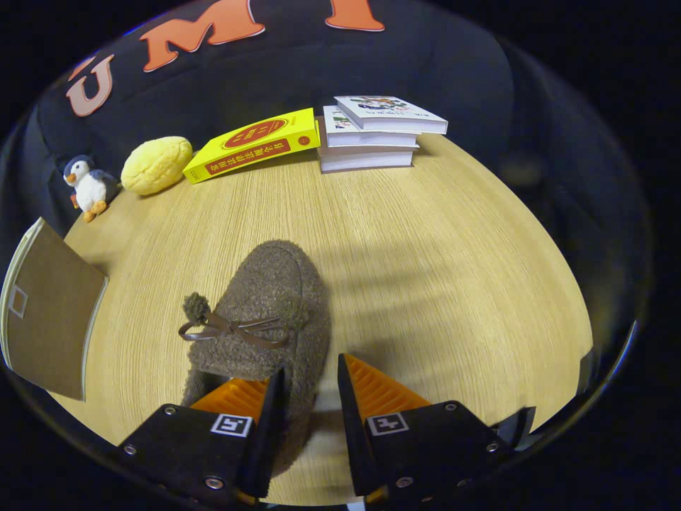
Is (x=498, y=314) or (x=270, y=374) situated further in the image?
(x=498, y=314)

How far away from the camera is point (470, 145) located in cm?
55.3

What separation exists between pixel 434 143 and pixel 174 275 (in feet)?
1.755

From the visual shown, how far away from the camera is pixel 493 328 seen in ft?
0.588

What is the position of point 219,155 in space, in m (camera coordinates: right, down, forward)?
(-0.205, -0.207, 0.333)

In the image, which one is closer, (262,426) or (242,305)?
(262,426)

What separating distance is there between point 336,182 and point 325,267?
167 millimetres

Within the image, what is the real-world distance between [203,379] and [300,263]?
4.74 inches

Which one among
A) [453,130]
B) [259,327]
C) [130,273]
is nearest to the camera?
[259,327]

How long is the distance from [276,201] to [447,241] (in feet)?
0.751

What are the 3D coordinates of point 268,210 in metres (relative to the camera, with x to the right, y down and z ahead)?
(-0.095, -0.070, 0.295)

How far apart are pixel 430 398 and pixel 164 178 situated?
1.823 ft

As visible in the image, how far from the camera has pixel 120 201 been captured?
374 millimetres

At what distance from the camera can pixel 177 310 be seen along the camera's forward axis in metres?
0.201

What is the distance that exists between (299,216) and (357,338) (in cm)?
18.2

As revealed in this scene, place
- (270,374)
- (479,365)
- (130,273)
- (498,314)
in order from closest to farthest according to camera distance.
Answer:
1. (270,374)
2. (479,365)
3. (498,314)
4. (130,273)

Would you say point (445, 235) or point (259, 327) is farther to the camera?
point (445, 235)

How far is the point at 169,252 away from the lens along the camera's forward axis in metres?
0.257

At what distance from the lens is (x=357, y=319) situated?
19.4 cm

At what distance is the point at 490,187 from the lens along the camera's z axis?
0.326 m

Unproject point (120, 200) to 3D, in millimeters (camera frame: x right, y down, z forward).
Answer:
(-550, -175, 378)

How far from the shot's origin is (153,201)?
1.145ft

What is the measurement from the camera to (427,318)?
19.2cm
